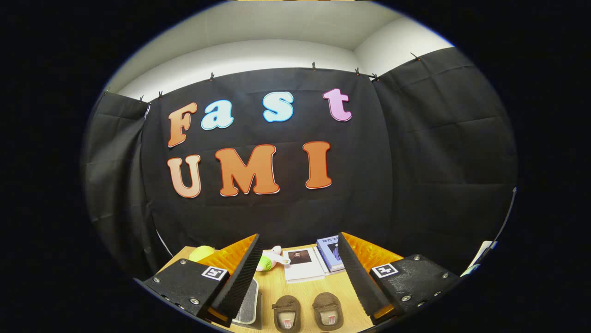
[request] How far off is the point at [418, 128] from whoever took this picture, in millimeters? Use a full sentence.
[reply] The z-distance from the camera to the point at [418, 128] is 694 mm.
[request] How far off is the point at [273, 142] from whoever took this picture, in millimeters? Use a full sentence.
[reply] The z-distance from the camera to the point at [273, 142] is 855 mm.
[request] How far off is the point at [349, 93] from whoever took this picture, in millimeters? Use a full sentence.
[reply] The z-distance from the camera to the point at [349, 93] is 934 mm.
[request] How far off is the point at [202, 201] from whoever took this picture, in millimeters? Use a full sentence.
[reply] The z-distance from the camera to the point at [202, 201] is 796 mm.
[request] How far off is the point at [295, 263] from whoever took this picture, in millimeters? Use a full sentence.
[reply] The z-distance from the camera to the point at [295, 263] is 567 mm.
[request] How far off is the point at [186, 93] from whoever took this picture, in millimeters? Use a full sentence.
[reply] The z-distance from the camera to the point at [186, 93] is 788 mm.
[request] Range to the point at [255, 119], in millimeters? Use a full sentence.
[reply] In camera coordinates, the point at [255, 119] has a depth of 846 mm.
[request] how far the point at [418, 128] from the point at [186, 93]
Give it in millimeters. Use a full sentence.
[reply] The estimated distance from the point at [186, 93] to the point at [418, 128] is 1718 mm.
